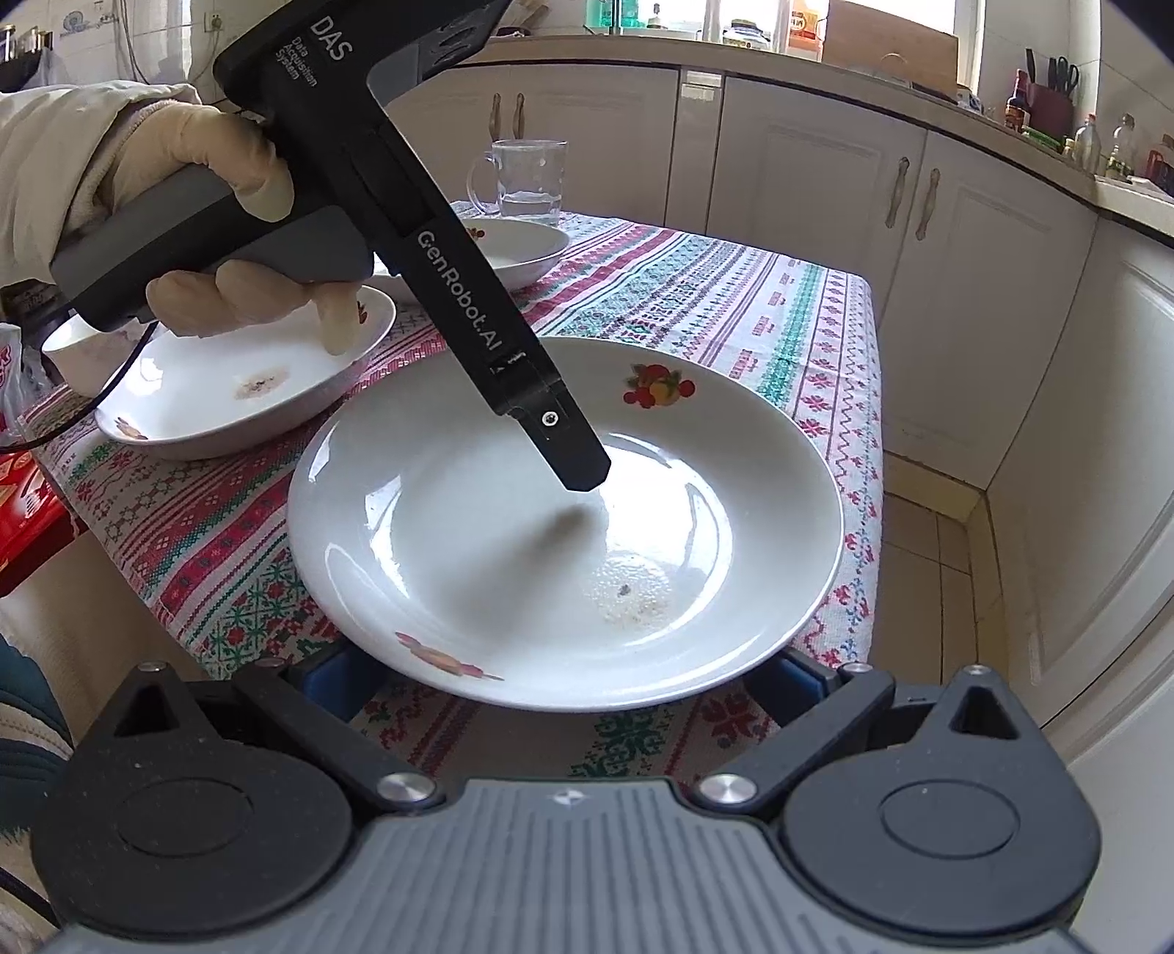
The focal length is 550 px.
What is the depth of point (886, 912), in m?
0.033
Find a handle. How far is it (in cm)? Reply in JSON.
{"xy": [935, 177], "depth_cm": 66.7}
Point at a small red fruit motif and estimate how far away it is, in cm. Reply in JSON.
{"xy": [654, 385], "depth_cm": 23.6}
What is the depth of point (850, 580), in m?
0.180
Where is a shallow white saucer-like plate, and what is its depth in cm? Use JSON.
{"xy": [442, 544], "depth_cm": 16.7}
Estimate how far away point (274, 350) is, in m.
0.296
